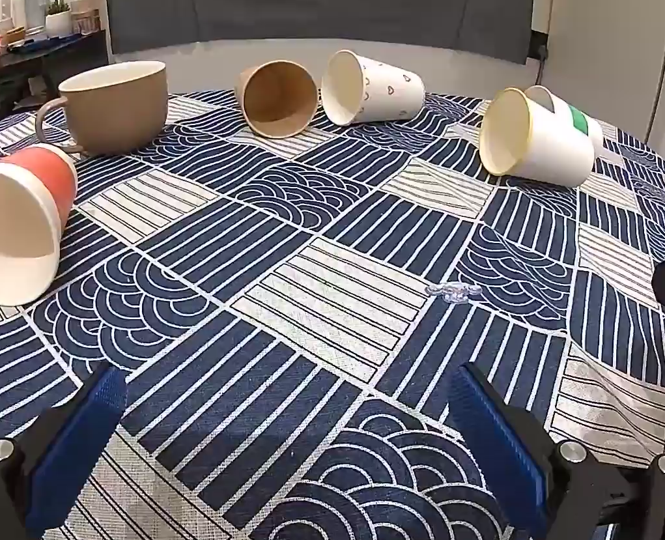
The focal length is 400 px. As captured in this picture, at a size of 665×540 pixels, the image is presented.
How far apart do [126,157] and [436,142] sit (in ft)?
0.934

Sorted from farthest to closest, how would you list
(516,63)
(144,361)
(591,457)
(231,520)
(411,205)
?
(516,63) → (411,205) → (144,361) → (231,520) → (591,457)

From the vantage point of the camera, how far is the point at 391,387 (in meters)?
0.153

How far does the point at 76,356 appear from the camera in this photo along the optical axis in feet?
0.475

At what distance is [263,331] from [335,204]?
115 millimetres

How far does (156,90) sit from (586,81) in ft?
3.522

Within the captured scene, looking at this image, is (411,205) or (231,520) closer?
(231,520)

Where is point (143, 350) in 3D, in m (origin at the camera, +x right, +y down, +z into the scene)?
(-0.079, 0.035, 0.153)

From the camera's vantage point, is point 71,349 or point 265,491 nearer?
point 265,491

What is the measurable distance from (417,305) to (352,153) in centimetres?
17.6

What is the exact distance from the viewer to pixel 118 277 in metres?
0.186

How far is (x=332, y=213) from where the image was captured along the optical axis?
24.7 cm

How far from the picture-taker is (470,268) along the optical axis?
0.714ft

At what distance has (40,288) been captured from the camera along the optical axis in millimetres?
163

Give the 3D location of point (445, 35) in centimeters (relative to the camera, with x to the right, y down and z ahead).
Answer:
(32.0, -61.8, 91.5)

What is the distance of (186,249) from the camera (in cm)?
20.9

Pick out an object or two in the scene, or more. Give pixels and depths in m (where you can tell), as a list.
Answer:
- heart-print cup (370, 88): 0.337 m
- white fridge (643, 25)
- brown cup (278, 98): 0.346 m
- yellow-rimmed white cup (535, 141): 0.264 m
- round table (219, 251): 0.210 m
- tan mug (113, 107): 0.262 m

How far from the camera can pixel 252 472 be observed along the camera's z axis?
4.75 inches
